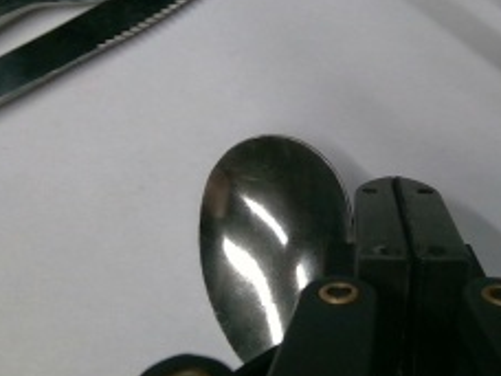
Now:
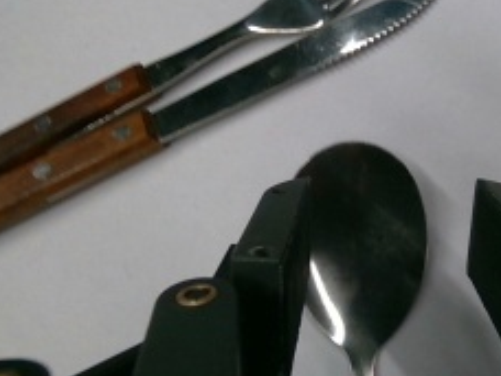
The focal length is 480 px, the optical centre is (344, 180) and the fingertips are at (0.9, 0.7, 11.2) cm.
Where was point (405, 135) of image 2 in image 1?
[210, 115]
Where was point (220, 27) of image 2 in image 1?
out of view
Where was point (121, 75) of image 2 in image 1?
out of view
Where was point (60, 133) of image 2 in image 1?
out of view
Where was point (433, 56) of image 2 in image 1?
[239, 24]
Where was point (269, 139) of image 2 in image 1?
[56, 130]
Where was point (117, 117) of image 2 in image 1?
out of view
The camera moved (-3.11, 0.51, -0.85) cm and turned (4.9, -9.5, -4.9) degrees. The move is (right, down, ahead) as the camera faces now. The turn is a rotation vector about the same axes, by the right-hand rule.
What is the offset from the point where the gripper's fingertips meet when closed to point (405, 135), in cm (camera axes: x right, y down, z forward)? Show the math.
Match in image 1: (210, 115)
Lens distortion: small
With the camera's turn undone = (210, 115) rotated by (-4.9, 9.5, 4.9) degrees = (297, 150)
Disparity in x = 297 − 405 = -108 px
Pixels from centre = 297 − 344 = -47 px
Depth = (focal length × move right − pixels from centre × move ahead) / disparity = (480 × (-3.11) − (-47) × (-0.85)) / (-108) = (-1492.8 − 39.95) / (-108) = -1532.75 / (-108) = 14.2 cm
Right of the camera = (x − centre x) × depth / focal length = (405 − 344) × 14.2 / 480 = 1.8 cm
Down from the camera = (y − centre y) × depth / focal length = (135 − 180) × 14.2 / 480 = -1.3 cm
From the fingertips = (right, down, depth) − fingertips = (1.8, -1.3, 14.2) − (0.9, 0.7, 11.2) = (0.9, -2.0, 3.0) cm
Between the fingers? no
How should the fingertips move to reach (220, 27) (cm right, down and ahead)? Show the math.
Match in image 1: out of view, so can't triangulate
Estimated depth ≈ 17.2 cm
Right of the camera = (x − centre x) × depth / focal length = (220 − 344) × 17.2 / 480 = -4.4 cm
Down from the camera = (y − centre y) × depth / focal length = (27 − 180) × 17.2 / 480 = -5.5 cm
From the fingertips = (right, down, depth) − fingertips = (-4.4, -5.5, 17.2) − (0.9, 0.7, 11.2) = (-5.3, -6.2, 6.0) cm
Between the fingers? no
